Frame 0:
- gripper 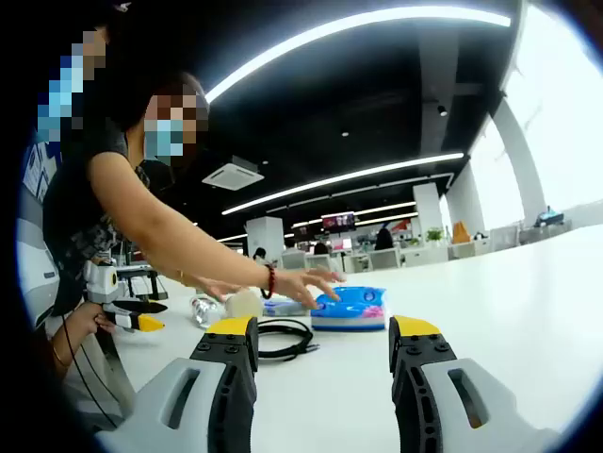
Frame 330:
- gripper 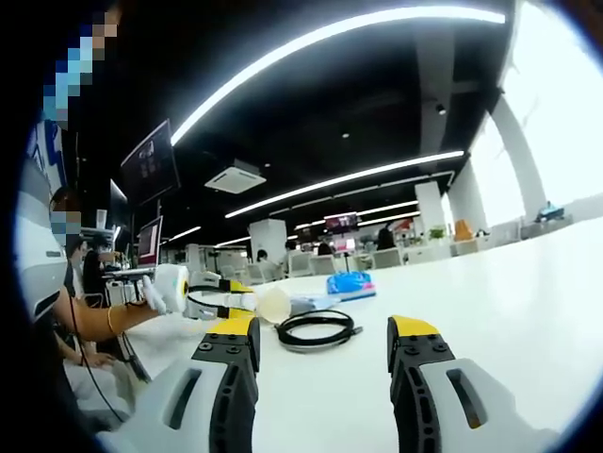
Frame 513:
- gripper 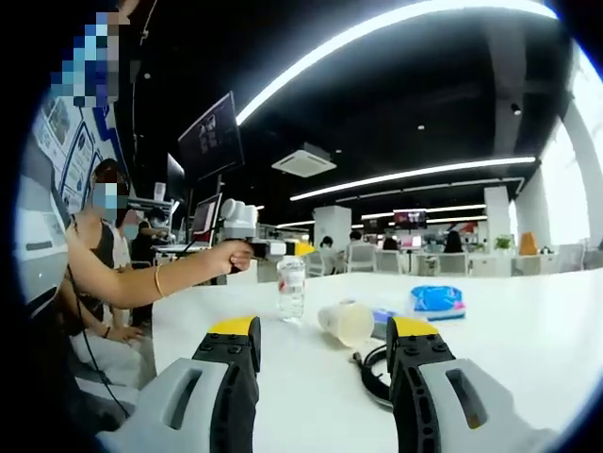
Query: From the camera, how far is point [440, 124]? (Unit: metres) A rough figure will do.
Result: 2.6 meters
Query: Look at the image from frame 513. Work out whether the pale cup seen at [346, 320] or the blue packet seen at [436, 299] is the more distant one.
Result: the blue packet
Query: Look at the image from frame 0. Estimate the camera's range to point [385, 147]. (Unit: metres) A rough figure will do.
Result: 3.8 meters
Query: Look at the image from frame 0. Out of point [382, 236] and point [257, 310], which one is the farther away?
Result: point [382, 236]
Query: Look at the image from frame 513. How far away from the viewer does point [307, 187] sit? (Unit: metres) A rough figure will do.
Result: 5.5 meters
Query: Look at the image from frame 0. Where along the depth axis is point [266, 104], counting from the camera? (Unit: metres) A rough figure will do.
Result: 2.4 meters
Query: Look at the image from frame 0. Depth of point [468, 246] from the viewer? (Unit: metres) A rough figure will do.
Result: 2.7 meters
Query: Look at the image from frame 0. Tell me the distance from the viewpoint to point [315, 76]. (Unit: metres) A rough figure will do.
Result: 2.0 meters
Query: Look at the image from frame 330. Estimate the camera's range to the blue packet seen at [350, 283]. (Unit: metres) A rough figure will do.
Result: 0.5 meters
